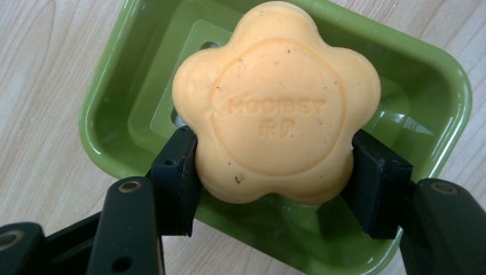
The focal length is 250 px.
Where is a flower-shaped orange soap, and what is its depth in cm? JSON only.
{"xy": [275, 93], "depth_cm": 6.1}
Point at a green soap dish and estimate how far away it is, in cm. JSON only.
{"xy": [311, 236], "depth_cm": 10.1}
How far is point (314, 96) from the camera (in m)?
0.063
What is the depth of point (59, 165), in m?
0.133
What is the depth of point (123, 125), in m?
0.107
